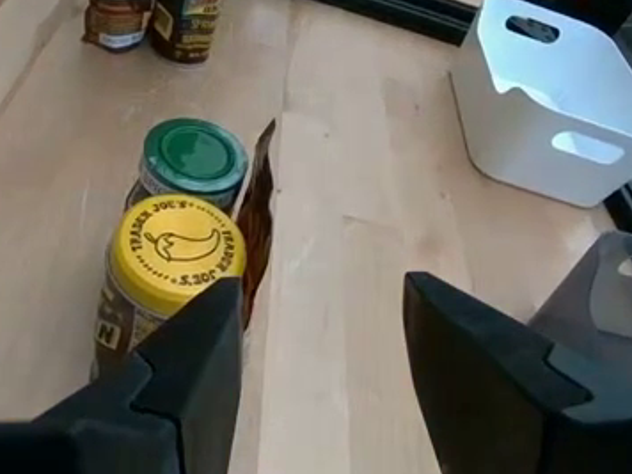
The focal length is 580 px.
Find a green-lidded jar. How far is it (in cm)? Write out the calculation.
Location: (192, 164)
Opposite edges: (141, 162), (246, 167)
Span in the image = sqrt((246 - 141)^2 + (167 - 162)^2) = 105 px
True span ≈ 4.3 cm
Depth = focal length * true span / span in the image = 580 * 4.3 / 105 = 23.8 cm
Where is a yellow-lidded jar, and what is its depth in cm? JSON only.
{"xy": [176, 249], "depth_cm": 20.1}
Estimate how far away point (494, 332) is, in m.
0.08
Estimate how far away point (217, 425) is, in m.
0.08
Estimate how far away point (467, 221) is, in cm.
43.3
